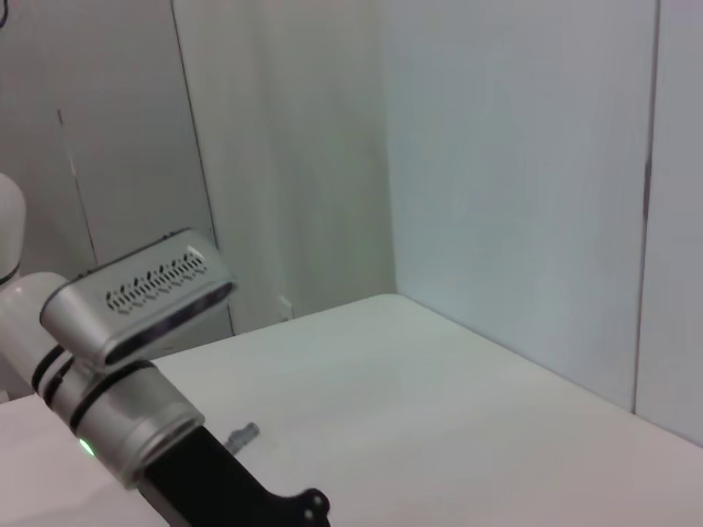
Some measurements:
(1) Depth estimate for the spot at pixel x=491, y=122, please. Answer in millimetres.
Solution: ~667 millimetres
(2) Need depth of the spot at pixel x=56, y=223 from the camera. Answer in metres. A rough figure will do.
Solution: ~1.89 metres
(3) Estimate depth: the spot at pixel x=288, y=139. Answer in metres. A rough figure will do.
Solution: ~1.52 metres
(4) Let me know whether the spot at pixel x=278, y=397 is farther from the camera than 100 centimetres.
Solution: no
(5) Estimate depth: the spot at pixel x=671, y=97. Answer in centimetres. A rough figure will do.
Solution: ~49 centimetres
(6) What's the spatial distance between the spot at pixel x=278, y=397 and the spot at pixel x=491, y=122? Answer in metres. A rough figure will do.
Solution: ~0.35 metres
